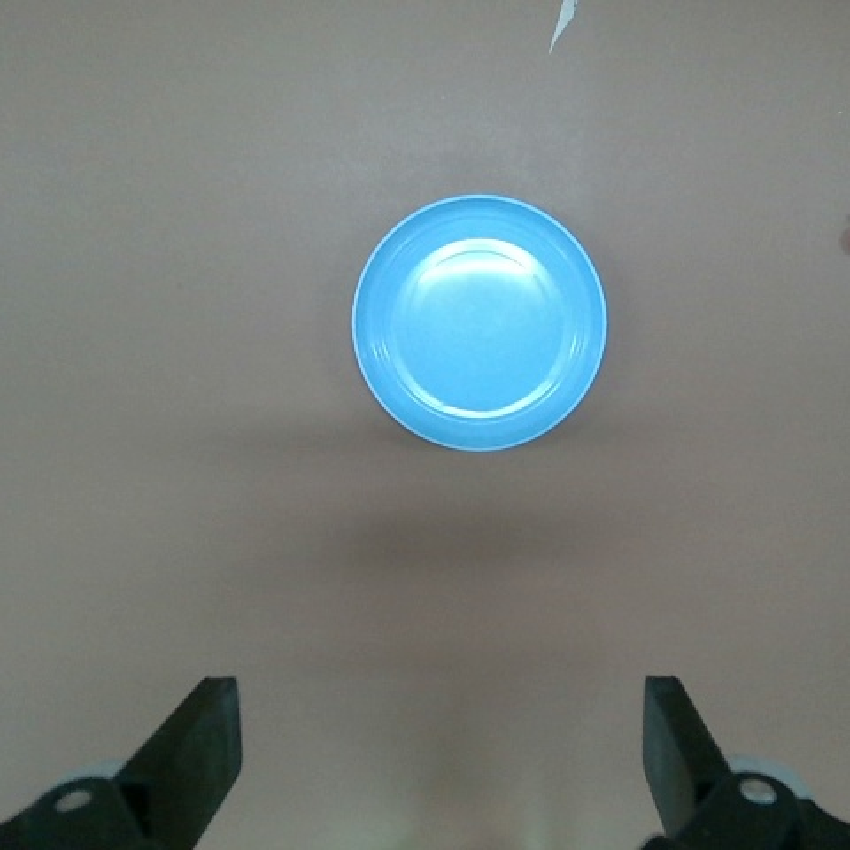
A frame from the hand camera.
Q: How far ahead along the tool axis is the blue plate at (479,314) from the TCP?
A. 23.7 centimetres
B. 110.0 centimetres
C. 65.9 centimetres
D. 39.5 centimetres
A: D
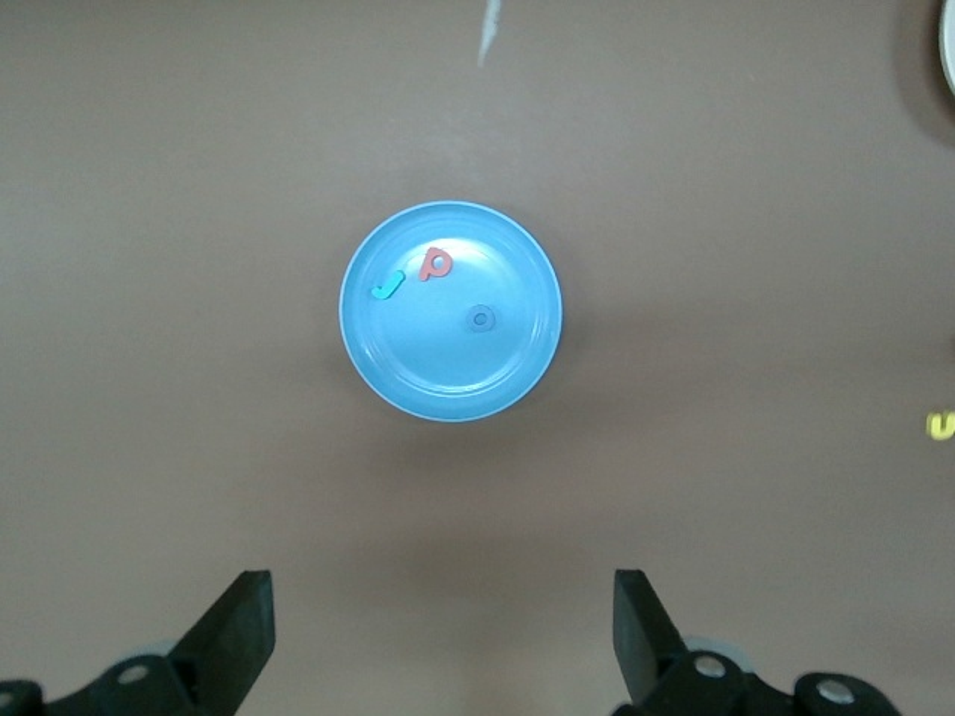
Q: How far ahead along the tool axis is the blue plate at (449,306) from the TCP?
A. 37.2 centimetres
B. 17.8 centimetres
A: A
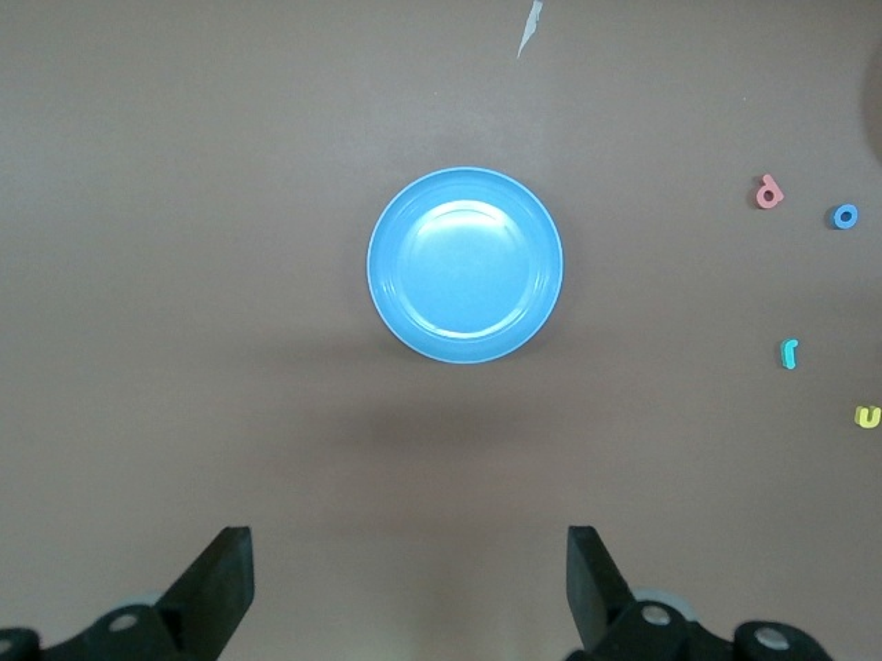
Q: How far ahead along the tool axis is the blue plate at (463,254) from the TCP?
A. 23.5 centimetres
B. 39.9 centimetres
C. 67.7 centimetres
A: B
